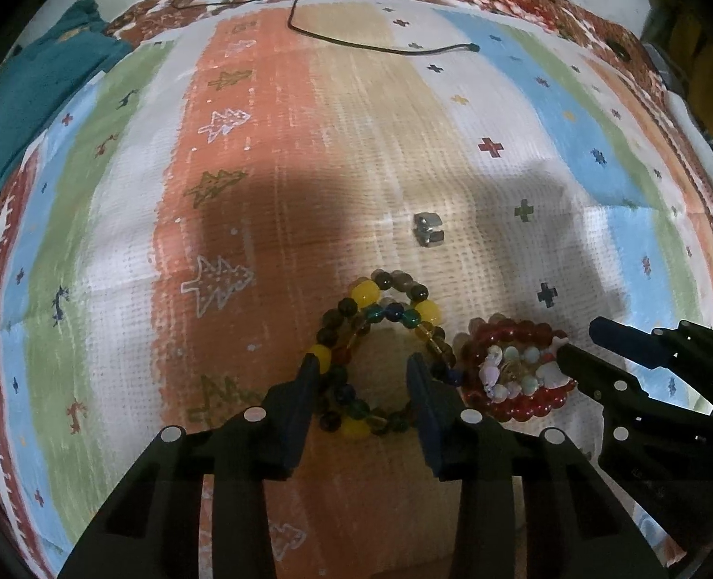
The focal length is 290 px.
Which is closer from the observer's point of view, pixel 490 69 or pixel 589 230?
pixel 589 230

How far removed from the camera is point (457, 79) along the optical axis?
0.202 m

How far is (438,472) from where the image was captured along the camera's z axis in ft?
0.210

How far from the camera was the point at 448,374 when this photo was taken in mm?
128

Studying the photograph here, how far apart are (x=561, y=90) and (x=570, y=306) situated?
0.980 feet

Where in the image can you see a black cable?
(382, 49)

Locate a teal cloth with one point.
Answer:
[35,92]

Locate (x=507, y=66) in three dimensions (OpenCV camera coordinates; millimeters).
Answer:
(173, -260, 222)

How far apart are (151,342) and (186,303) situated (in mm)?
31

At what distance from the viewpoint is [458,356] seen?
0.453ft

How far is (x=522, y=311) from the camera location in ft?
0.476

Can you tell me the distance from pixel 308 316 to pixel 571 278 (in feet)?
0.547

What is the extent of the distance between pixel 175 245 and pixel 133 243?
0.036 meters

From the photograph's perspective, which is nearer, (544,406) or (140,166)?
(544,406)

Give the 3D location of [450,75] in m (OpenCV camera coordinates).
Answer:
(0.087, -0.200, 0.203)

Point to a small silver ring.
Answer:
(428, 228)

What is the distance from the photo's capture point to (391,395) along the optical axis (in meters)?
0.130

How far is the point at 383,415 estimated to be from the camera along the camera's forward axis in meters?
0.125

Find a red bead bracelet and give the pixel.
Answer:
(517, 372)

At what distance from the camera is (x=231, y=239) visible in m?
0.148

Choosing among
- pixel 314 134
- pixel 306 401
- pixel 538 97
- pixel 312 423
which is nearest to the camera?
pixel 306 401

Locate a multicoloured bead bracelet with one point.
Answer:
[381, 353]
